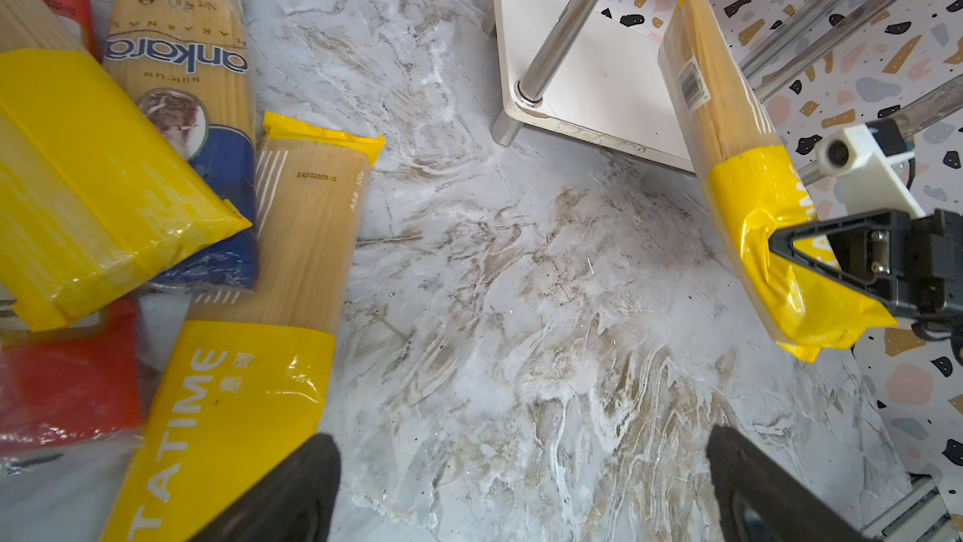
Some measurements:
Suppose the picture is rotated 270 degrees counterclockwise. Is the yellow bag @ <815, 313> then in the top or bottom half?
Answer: bottom
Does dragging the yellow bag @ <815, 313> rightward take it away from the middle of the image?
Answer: yes
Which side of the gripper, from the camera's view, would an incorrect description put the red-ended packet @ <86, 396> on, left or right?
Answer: right
